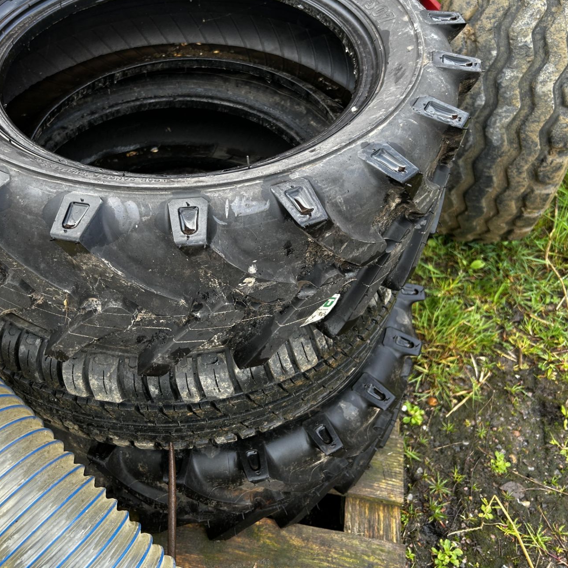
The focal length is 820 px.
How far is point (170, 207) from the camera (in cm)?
85.2
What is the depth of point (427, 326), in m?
1.552
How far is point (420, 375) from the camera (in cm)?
148.8
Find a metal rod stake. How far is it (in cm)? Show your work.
Pixel: (171, 505)
Opposite edges: (171, 442), (172, 559)
Size in the image = sqrt((172 - 171)^2 + (559 - 442)^2) = 117 px
True size: about 15.0 cm
Distance = focal length * true size / size in the image = 820 * 15.0 / 117 = 105.1 cm
